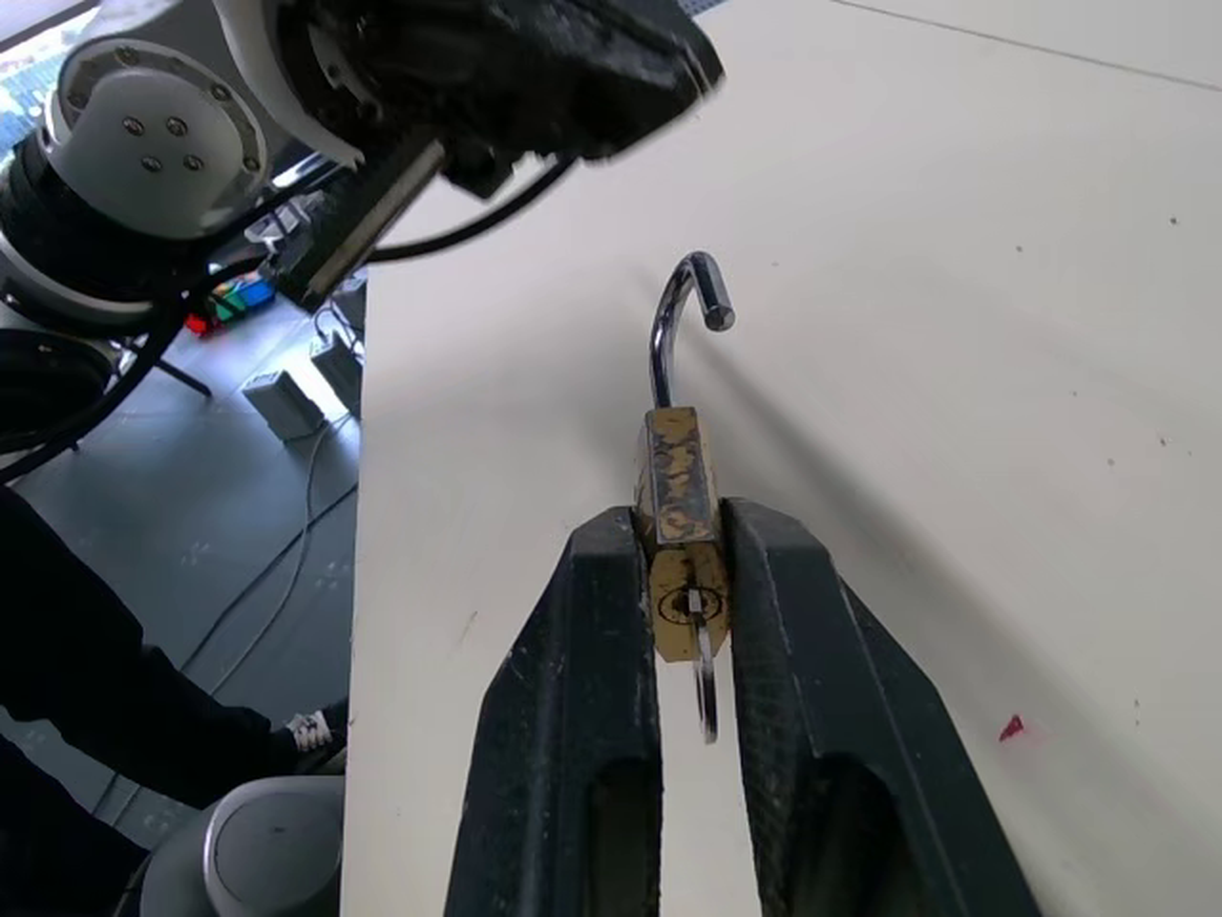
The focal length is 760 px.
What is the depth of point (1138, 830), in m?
0.142
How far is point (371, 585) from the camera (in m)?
0.276
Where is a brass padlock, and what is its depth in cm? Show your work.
Position in the image: (676, 488)
Endpoints: (637, 496), (717, 497)
Span in the image = √((717 - 637)² + (497 - 496)²) = 80 px
Real span ≈ 1.0 cm
Depth = focal length × real span / span in the image = 760 × 1.0 / 80 = 9.5 cm
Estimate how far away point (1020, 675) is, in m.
0.169
